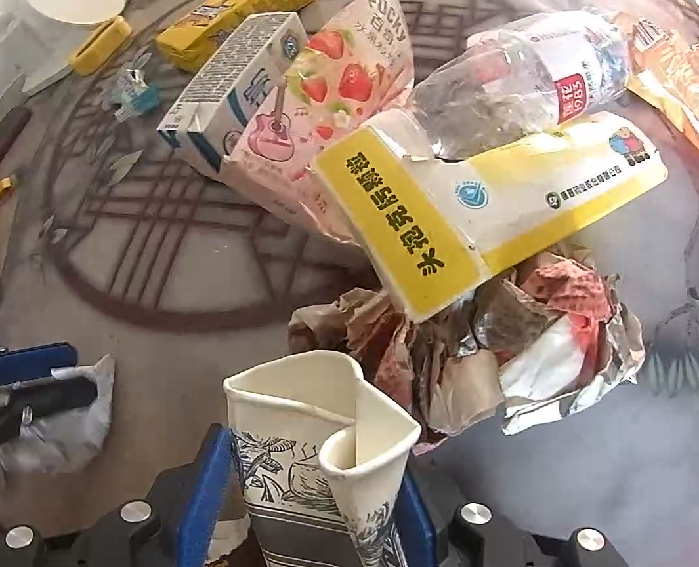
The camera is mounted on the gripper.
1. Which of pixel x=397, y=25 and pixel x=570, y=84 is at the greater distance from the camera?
pixel x=397, y=25
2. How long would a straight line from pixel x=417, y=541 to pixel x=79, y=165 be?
approx. 36.6cm
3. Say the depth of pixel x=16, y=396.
approx. 12.4cm
